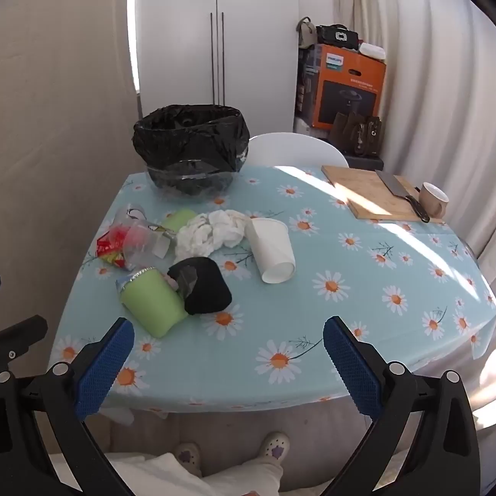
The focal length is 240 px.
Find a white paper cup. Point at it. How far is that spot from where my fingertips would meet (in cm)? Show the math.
Where the fingertips would meet: at (227, 318), depth ≈ 12.9 cm
White paper cup: at (267, 235), depth ≈ 35.5 cm
Forward = object depth - fingertip depth = 35.5 - 12.9 = 22.6 cm
Right of the fingertips ≈ 6.4 cm
Down from the fingertips ≈ -6.5 cm
Straight-line distance = √(forward² + right² + down²) = √(22.6² + 6.4² + (-6.5)²) = 24.4 cm
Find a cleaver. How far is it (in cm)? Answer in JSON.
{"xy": [390, 179], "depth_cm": 60.2}
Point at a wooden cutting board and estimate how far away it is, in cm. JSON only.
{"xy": [367, 195], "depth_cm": 52.9}
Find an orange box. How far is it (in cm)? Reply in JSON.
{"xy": [337, 79], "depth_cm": 90.0}
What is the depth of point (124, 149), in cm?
103.5
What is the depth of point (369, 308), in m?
0.321
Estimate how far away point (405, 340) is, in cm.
27.1
